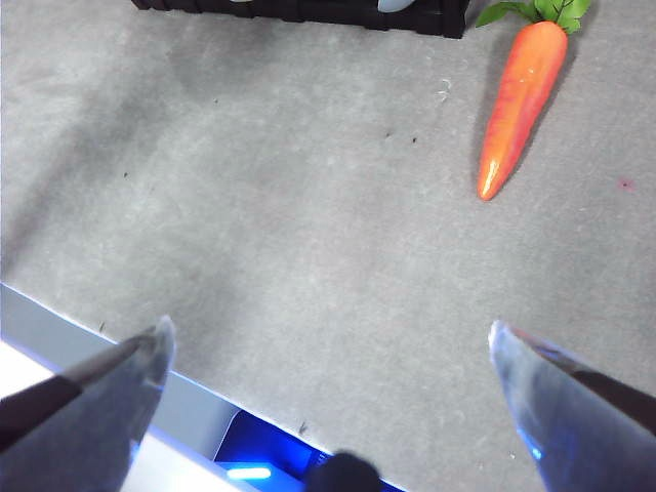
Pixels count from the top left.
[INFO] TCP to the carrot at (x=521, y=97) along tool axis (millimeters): 242
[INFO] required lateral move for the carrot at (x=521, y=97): right
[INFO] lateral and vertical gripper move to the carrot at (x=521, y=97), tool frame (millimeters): right: 137, then up: 50
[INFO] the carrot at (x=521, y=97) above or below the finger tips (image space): above
